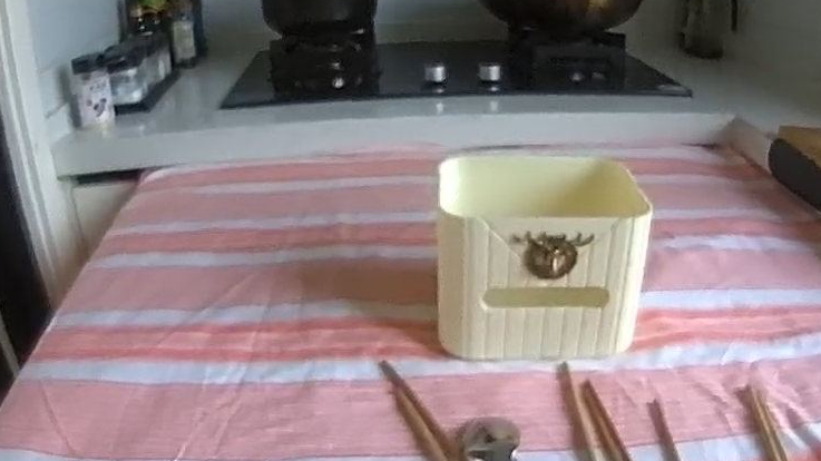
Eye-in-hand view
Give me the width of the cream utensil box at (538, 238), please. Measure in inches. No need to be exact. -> 6 in
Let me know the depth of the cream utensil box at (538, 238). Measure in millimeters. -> 483 mm
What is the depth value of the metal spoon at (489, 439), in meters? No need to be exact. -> 0.46 m
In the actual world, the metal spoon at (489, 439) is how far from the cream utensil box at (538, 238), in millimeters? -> 145 mm
